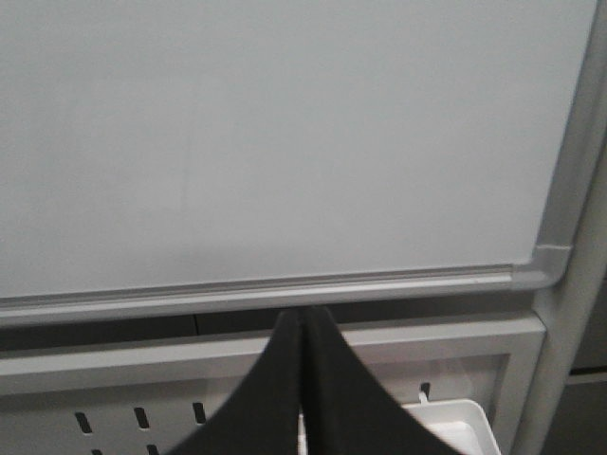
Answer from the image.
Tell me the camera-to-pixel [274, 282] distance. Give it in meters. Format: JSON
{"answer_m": 0.268}
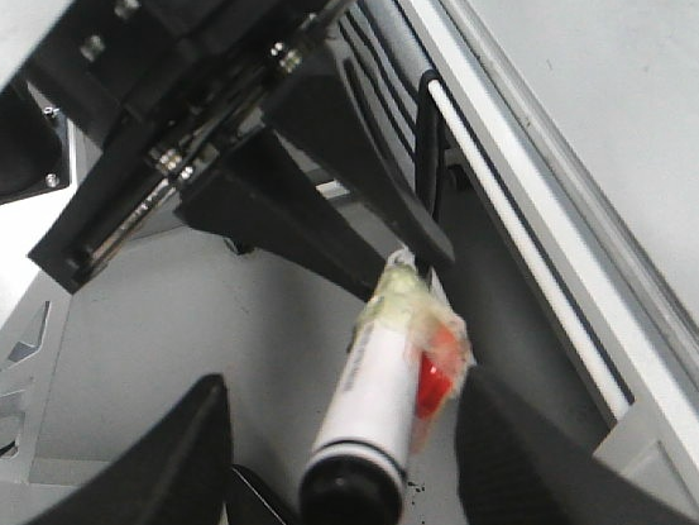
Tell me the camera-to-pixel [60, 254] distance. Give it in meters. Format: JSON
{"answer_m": 0.183}
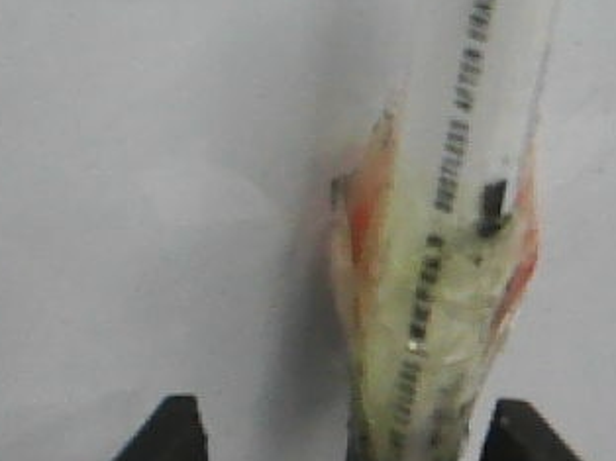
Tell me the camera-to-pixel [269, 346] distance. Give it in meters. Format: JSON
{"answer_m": 0.149}
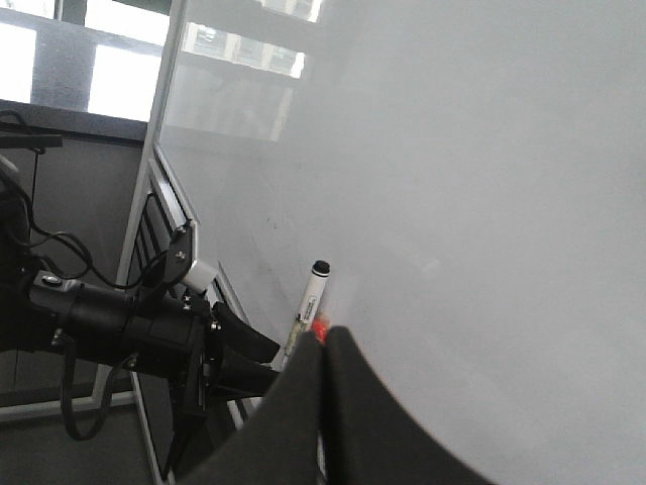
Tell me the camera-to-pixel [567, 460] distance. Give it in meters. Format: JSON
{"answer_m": 0.251}
